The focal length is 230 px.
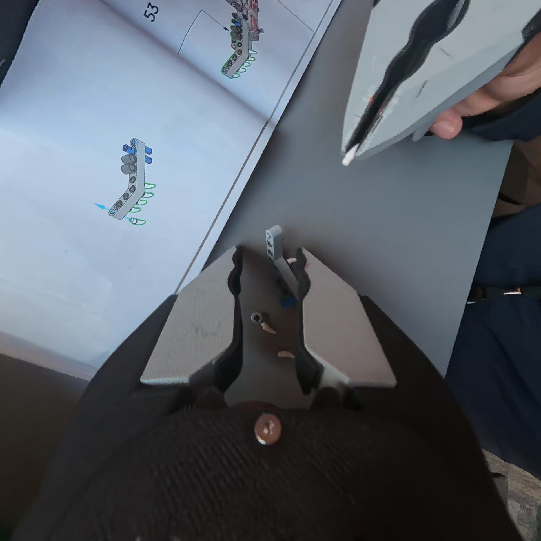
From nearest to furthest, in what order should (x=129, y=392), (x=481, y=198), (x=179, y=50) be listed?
(x=129, y=392)
(x=179, y=50)
(x=481, y=198)

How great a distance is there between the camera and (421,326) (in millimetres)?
204

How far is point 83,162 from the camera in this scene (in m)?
0.123

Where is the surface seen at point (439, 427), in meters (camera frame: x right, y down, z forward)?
(0.040, 0.037, 0.054)

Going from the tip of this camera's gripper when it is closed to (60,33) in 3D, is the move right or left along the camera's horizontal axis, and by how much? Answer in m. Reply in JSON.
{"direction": "left", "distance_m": 0.105}

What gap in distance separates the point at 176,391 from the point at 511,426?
15.87 inches

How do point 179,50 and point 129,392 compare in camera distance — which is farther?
point 179,50

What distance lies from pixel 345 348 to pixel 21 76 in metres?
0.197

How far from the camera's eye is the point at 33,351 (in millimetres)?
114

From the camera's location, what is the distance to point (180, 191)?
13.6 centimetres

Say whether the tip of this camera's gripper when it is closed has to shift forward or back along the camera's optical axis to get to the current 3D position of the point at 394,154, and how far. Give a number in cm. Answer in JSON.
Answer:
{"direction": "forward", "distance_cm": 5.6}

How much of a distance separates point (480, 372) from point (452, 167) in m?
0.251

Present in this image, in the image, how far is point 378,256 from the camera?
19.4cm

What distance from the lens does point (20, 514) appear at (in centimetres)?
11.0

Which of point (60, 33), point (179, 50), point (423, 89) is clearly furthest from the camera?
point (179, 50)

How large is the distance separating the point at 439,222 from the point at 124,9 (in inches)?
11.36

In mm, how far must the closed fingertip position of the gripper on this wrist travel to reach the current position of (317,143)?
99

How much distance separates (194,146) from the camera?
135mm

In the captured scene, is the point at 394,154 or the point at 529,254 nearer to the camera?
the point at 394,154

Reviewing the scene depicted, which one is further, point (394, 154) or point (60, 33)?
point (394, 154)

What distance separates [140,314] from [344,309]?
0.108 m

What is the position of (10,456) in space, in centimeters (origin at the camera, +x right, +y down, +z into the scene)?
(-12.7, 9.1, 11.1)

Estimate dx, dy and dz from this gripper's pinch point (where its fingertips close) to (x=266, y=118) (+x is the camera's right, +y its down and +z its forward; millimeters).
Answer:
(-2, -96, 14)

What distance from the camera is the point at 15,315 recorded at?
4.40 inches

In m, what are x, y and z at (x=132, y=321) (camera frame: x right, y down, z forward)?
(-0.075, 0.028, 0.124)

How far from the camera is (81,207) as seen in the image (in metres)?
0.123

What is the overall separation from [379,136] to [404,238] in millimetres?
134
